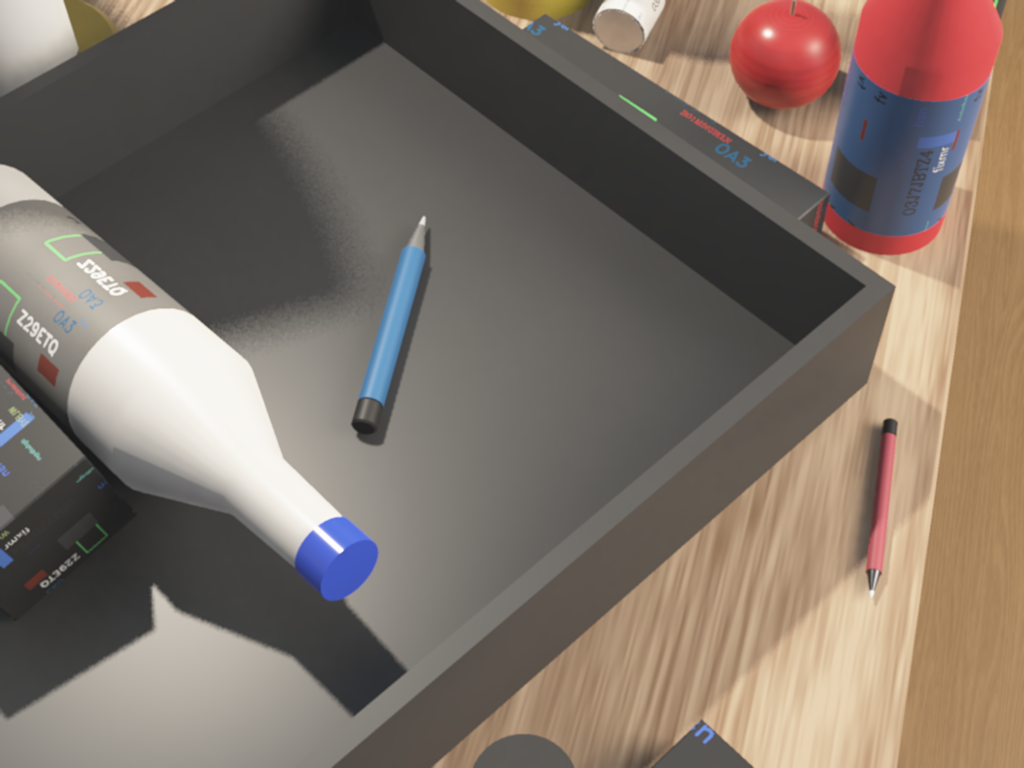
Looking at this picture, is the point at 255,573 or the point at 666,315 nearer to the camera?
the point at 255,573

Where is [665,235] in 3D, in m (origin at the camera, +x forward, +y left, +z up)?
(0.782, -0.081, 0.079)

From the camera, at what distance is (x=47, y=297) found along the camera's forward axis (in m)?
0.67

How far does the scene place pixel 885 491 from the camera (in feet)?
2.27

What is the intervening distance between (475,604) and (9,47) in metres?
0.40

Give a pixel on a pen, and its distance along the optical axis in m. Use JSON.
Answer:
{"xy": [881, 503], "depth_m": 0.689}

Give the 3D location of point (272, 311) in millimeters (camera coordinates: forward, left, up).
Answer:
(769, 125, 38)

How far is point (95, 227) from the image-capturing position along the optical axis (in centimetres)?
80.7

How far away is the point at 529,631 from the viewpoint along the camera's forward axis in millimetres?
609

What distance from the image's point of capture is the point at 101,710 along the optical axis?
63.8cm

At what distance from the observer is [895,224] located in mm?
770

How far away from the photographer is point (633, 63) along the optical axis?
883 millimetres

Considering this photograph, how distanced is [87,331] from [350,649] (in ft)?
0.60

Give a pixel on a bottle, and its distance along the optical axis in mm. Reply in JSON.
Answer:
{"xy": [155, 388], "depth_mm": 627}

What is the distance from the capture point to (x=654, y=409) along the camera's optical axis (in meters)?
0.73

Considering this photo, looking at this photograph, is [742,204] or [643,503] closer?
[643,503]

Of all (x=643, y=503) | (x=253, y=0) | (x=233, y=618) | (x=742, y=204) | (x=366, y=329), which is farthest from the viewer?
(x=253, y=0)

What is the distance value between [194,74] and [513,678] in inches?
16.08

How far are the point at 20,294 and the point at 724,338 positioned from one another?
34.3 cm
